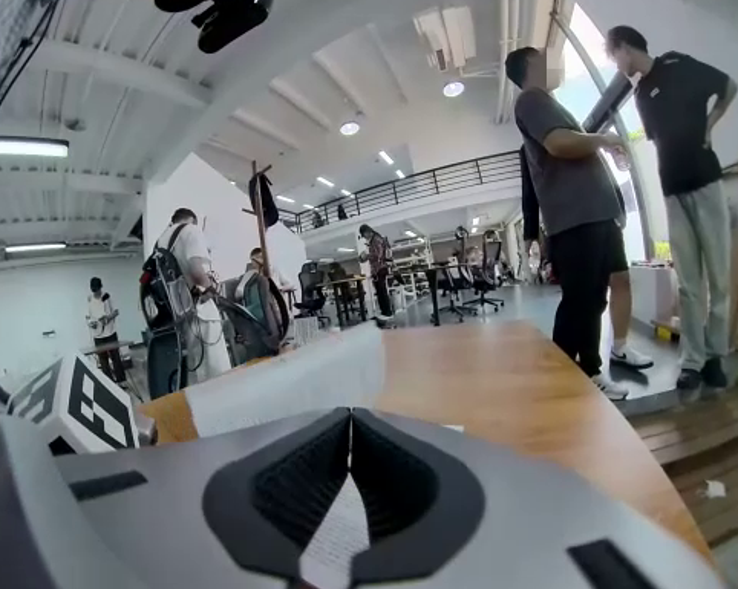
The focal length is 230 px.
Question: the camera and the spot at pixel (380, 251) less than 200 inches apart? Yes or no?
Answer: yes

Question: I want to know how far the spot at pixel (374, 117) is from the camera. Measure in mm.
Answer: about 5026 millimeters

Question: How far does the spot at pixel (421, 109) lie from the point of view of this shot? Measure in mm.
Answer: about 4759 millimeters

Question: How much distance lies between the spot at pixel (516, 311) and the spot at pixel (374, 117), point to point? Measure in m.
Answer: about 5.496 meters

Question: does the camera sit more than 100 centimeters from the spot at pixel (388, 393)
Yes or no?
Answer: no

